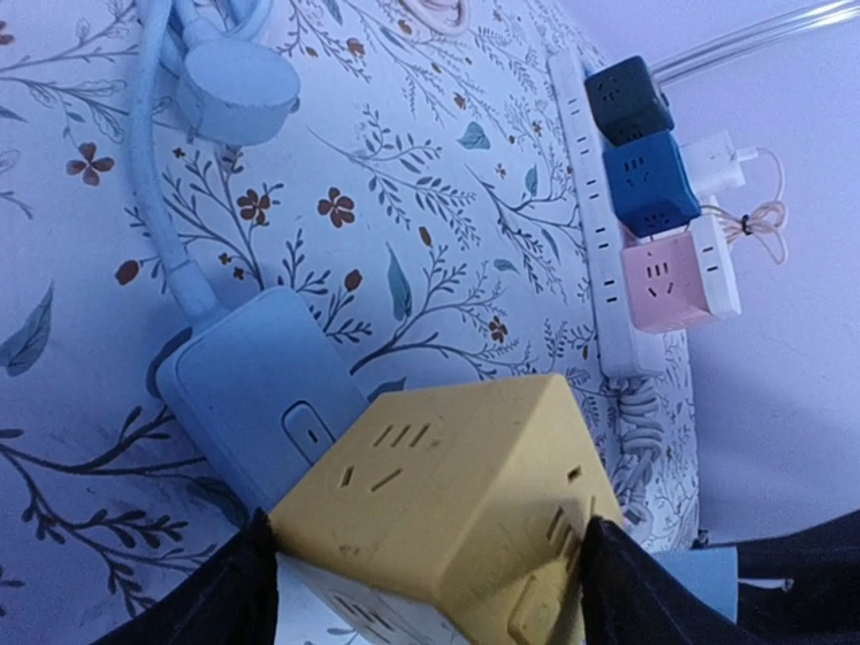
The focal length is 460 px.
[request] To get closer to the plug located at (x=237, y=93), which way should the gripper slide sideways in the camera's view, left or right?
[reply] left
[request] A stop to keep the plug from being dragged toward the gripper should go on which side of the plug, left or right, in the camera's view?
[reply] right
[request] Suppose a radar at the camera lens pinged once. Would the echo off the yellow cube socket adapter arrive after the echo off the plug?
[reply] no
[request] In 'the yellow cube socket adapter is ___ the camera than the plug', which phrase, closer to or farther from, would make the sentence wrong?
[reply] farther from
